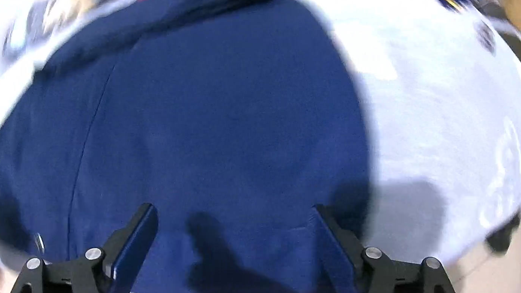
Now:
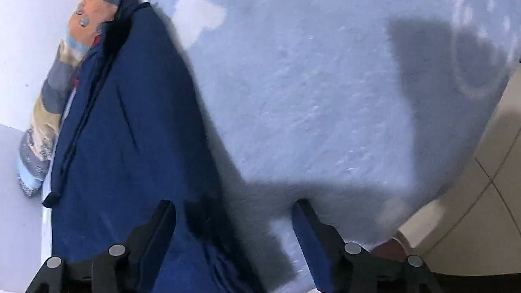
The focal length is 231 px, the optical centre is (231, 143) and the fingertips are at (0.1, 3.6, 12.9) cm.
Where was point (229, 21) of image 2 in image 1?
[398, 84]
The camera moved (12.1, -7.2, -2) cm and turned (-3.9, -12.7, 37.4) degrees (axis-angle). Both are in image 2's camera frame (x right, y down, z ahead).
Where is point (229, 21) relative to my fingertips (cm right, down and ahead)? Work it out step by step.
In image 1: (398, 84)
Lens distortion: too large to triangulate
Depth ~ 14.7 cm
Right of the camera ~ -0.1 cm
Down from the camera ~ -8.6 cm
From the fingertips = (right, down, depth) - fingertips = (-0.1, -8.6, 14.7) - (0.1, 3.6, 12.9) = (-0.2, -12.2, 1.8) cm
Is that point where the fingertips would close? no
